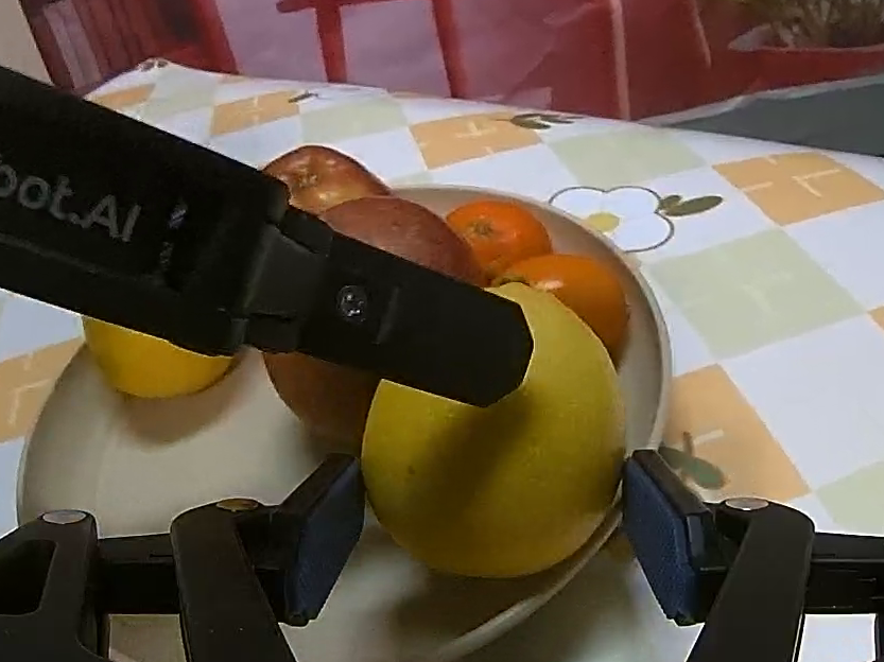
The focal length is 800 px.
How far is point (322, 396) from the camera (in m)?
0.198
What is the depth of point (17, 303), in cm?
33.9
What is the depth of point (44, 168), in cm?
6.4
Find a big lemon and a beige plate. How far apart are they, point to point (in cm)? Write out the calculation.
Big lemon: pixel (497, 491), depth ≈ 13.1 cm
Beige plate: pixel (137, 462), depth ≈ 23.7 cm
Offset across the image ≈ 12.0 cm
Depth offset = 23.7 - 13.1 = 10.6 cm
Straight-line distance = √(offset across the image² + depth offset²) = √(12.0² + 10.6²) = 16.0 cm
